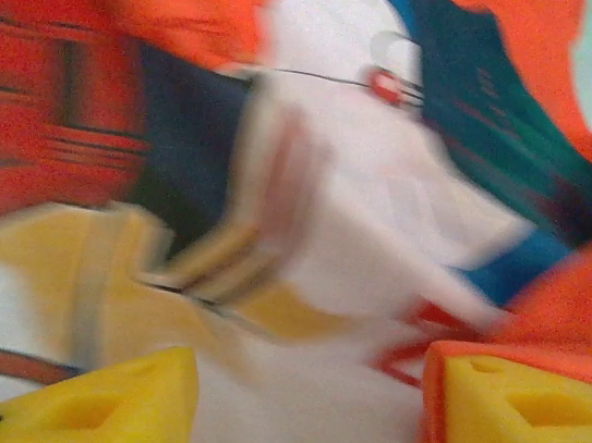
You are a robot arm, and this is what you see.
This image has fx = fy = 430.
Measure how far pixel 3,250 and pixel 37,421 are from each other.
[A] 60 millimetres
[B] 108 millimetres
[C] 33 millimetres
A

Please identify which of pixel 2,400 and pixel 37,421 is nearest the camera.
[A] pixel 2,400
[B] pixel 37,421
B

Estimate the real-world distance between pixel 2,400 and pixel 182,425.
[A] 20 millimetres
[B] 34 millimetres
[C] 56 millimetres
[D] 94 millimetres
C

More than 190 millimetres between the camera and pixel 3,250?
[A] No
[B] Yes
A

